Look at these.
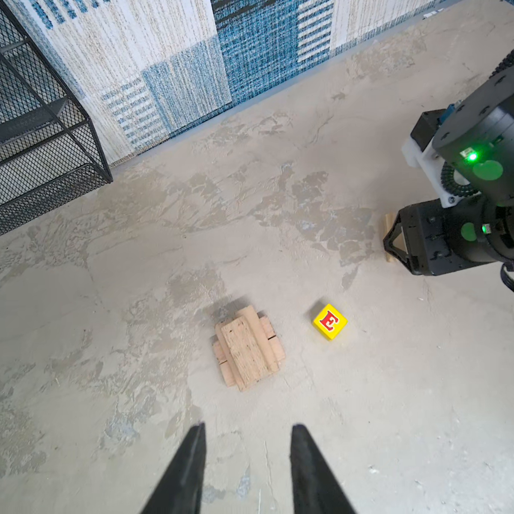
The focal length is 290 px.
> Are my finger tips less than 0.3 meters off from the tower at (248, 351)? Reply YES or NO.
YES
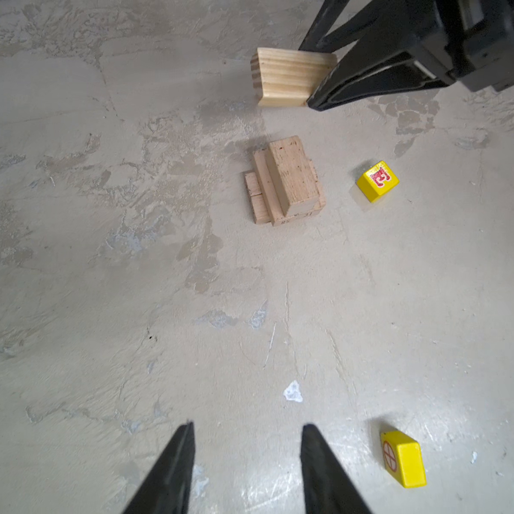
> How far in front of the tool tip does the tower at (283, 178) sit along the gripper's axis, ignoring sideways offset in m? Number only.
0.194
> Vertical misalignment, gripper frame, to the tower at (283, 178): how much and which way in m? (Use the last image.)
up: 0.025
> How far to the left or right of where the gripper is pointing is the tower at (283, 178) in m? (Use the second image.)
right: 0.034
